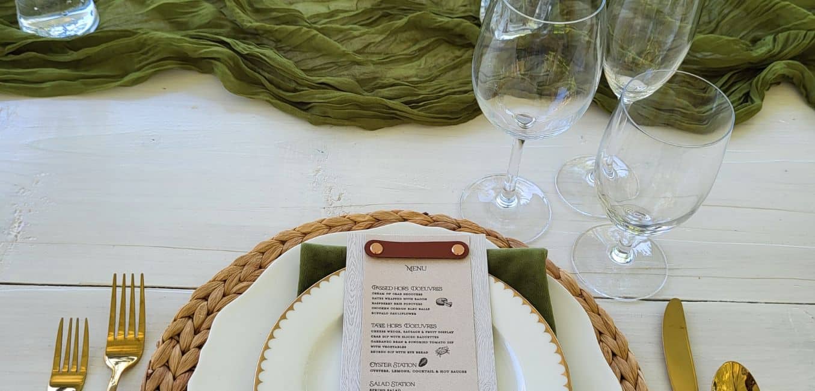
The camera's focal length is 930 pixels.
> Let me know the depth of the spot at pixel <242, 127>. Give it in mm.
829 mm.
> For my depth test, please say which of the clear wine glass at <652, 178> and the wine glass stem at <511, 177> is the farther object.
The wine glass stem.
> Guess how far the spot at pixel <572, 147> is from the lens. Give it in mm.
845 mm.
> How much farther into the scene does the spot at pixel <338, 73> lie than the wine glass base at <617, 272>, in mm?
131 mm.
> How far off is the spot at pixel <9, 183> from whoever took this picture, in mm?
759 mm.
> How far is it from the wine glass stem at <511, 177> over to the spot at pixel <242, 127>, in mm?
245 mm.
> Compute the norm of the vector from the wine glass base at <617, 272> to the clear wine glass at <652, 178>. Give it in mm.
105 mm.
